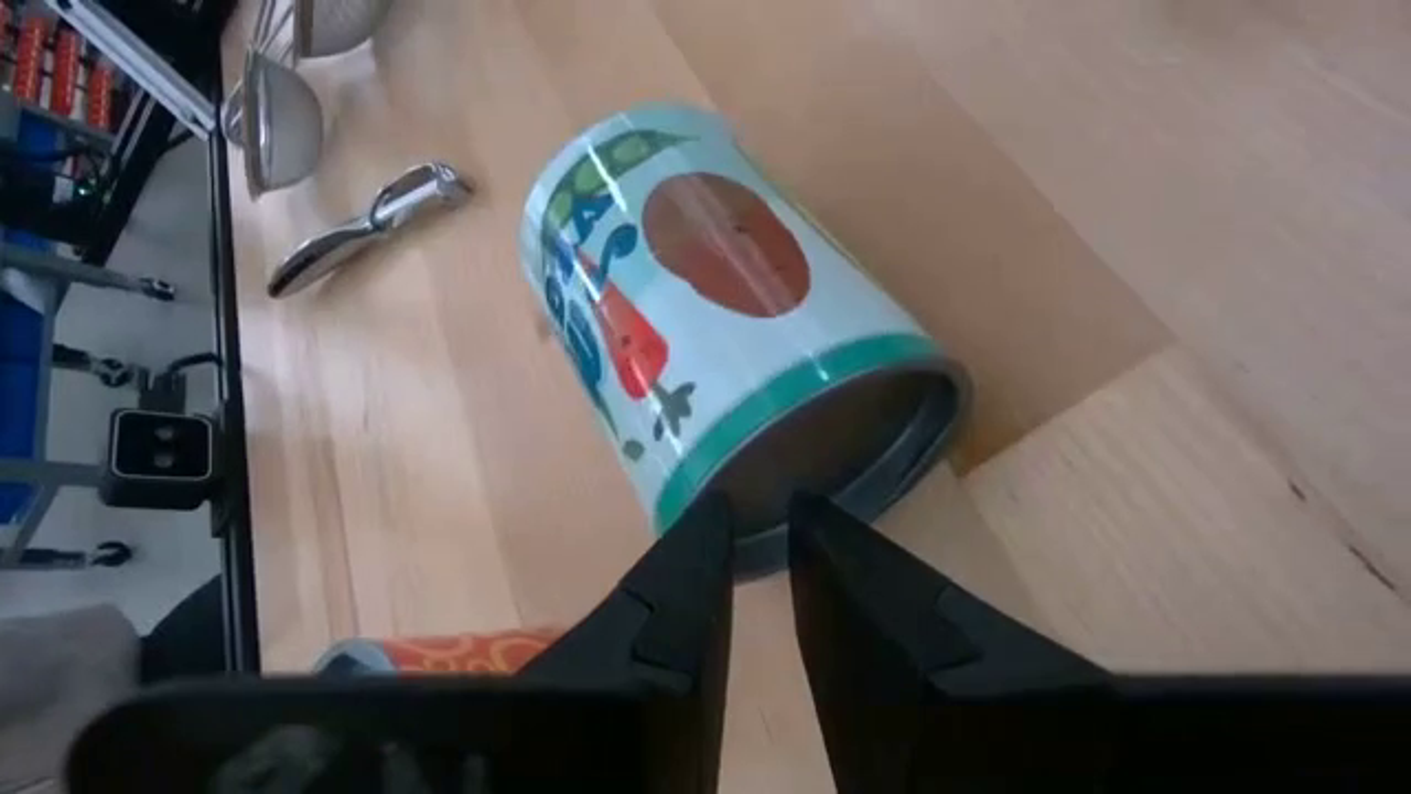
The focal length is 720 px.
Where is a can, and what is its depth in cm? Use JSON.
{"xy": [772, 387], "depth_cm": 10.7}
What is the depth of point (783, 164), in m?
0.191
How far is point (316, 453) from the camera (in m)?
0.338
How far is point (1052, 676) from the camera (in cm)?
5.5
